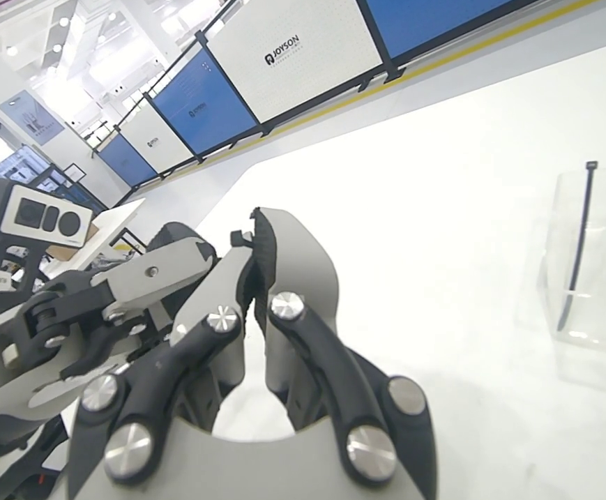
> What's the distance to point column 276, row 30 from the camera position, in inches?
87.3 inches
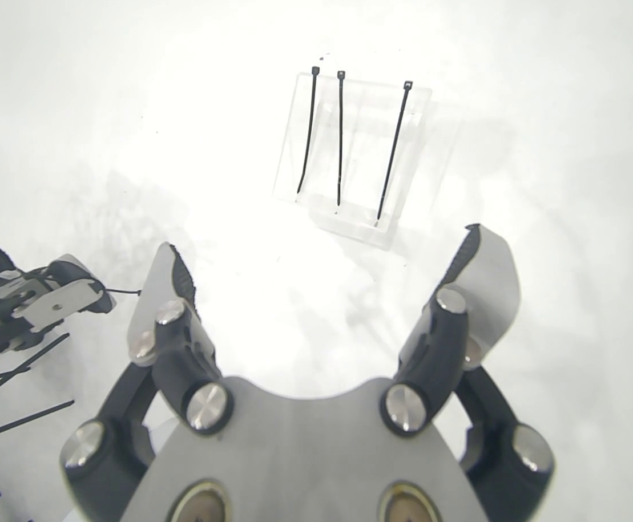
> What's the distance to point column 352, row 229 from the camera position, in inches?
8.8 inches
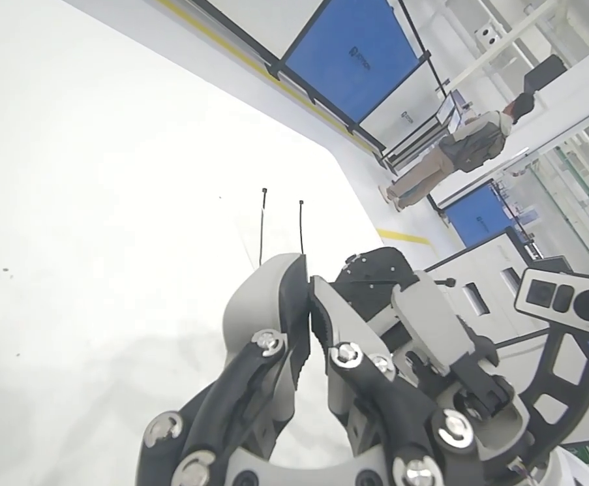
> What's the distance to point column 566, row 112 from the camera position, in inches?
102.0 inches
